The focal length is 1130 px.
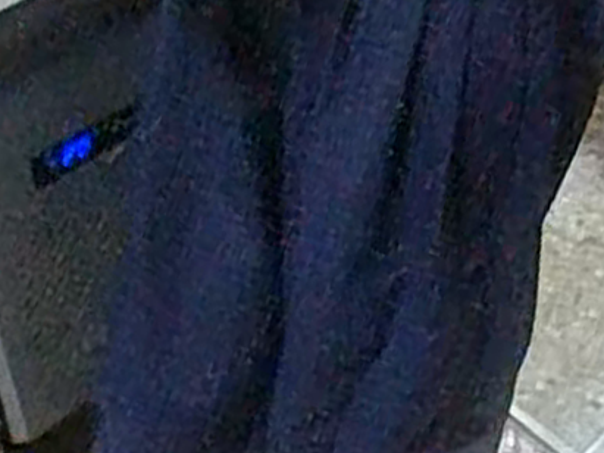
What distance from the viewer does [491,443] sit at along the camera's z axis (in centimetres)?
126.2

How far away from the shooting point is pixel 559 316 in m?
1.67

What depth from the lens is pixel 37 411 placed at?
4.405ft

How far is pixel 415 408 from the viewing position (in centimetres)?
126.5

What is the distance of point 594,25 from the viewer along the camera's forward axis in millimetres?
876

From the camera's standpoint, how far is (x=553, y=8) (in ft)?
2.79

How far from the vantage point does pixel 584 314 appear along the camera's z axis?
66.04 inches

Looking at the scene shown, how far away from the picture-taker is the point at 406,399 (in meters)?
1.26

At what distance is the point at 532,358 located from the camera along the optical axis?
163.7 centimetres
